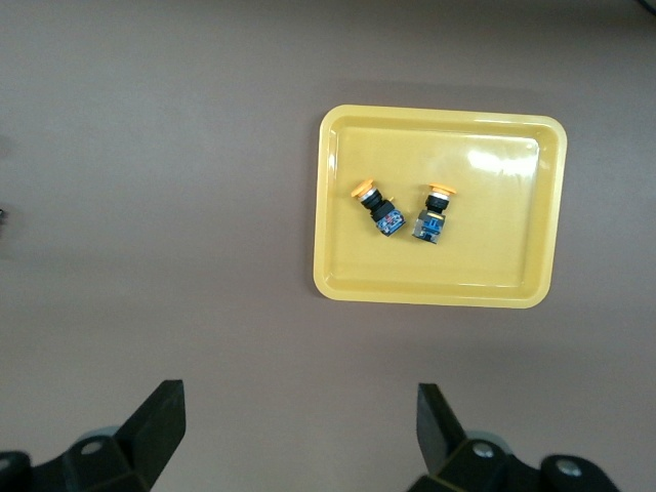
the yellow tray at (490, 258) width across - 13.0 inches.
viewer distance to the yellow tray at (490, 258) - 22.7 inches.
